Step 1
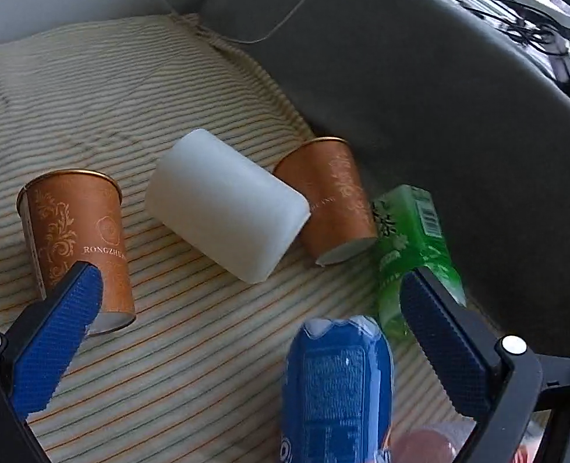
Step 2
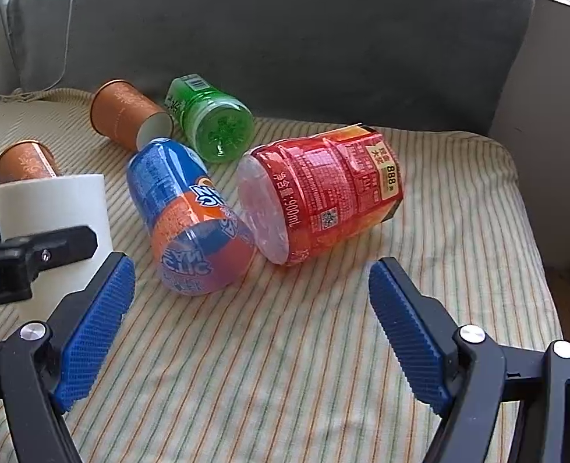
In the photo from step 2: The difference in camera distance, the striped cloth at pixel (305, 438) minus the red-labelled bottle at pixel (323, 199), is -4.2 cm.
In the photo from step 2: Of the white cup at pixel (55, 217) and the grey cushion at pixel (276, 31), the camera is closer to the white cup.
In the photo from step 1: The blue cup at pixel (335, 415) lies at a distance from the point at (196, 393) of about 8.6 cm.
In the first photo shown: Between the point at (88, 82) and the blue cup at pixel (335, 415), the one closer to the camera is the blue cup at pixel (335, 415).
